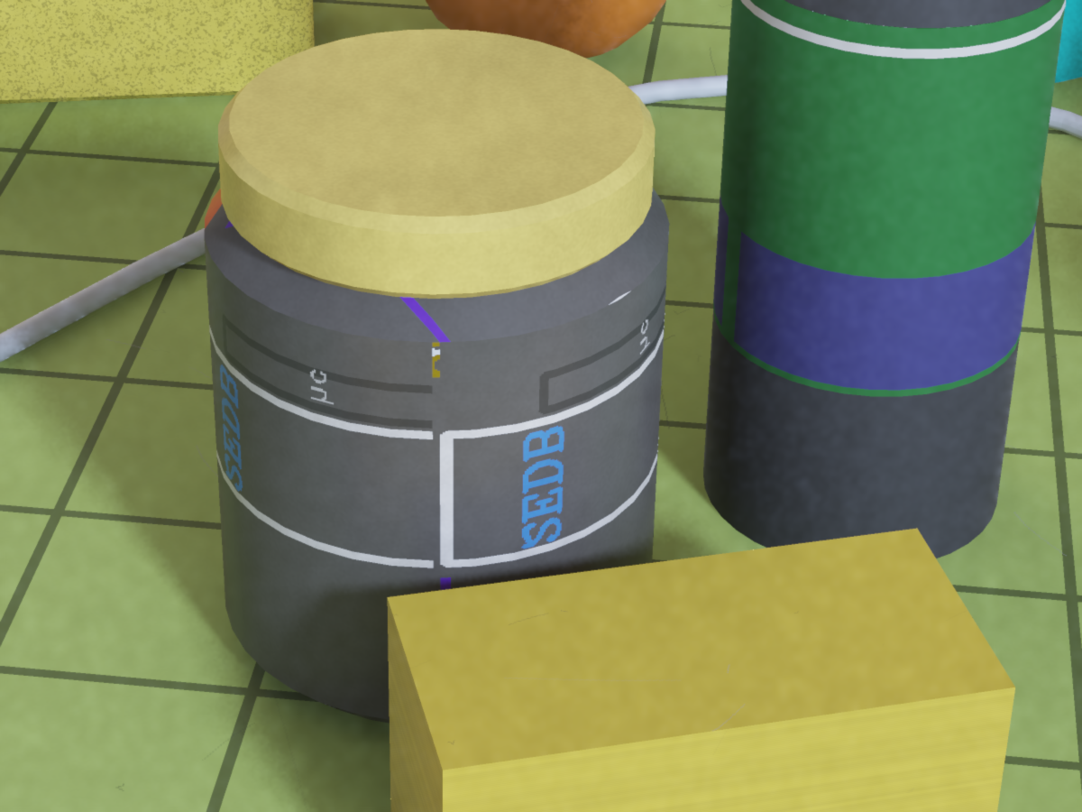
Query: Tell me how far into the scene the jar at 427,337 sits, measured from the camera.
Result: 42.4 centimetres.
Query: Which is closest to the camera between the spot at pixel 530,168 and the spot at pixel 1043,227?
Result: The spot at pixel 530,168.
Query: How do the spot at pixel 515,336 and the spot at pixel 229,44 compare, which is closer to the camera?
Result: The spot at pixel 515,336.
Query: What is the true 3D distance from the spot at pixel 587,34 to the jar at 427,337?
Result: 27.0 centimetres.
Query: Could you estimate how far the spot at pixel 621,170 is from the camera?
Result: 43.3 centimetres.
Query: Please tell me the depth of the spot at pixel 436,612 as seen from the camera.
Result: 42.8 centimetres.
